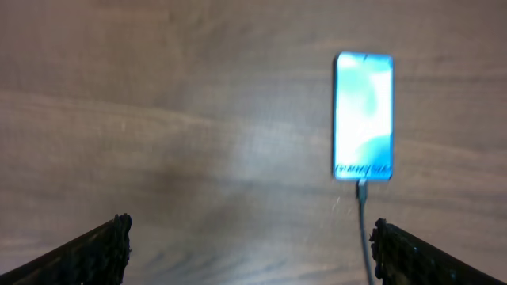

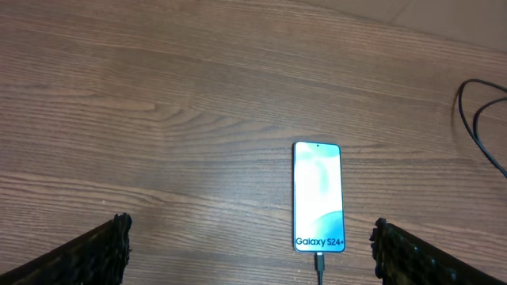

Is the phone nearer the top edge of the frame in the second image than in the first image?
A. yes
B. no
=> B. no
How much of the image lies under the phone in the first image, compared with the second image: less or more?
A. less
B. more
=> B. more
